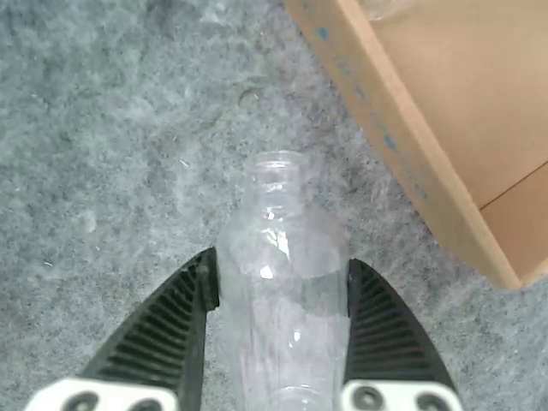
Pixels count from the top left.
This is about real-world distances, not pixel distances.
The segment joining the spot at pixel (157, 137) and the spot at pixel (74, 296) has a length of 3 inches.
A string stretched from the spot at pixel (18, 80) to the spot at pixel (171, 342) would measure 5 inches.
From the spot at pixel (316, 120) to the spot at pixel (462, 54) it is 3 inches.
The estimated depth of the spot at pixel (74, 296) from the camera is 7 inches.
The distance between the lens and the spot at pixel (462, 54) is 7 inches.
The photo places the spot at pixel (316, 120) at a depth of 7 inches.
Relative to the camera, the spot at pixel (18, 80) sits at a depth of 6 inches.
